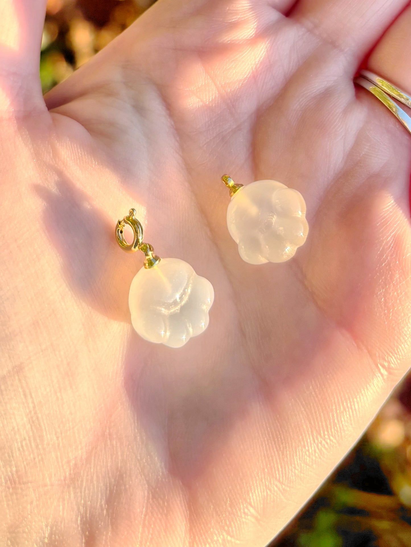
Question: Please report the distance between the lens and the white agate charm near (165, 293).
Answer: 12.4cm

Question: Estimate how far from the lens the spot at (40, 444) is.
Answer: 11.4cm

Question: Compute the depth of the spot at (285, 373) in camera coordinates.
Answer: 12.4cm

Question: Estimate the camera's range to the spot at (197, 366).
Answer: 12.4cm

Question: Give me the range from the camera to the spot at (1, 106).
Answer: 12.2cm

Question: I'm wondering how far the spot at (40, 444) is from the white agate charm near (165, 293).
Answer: 3.2cm

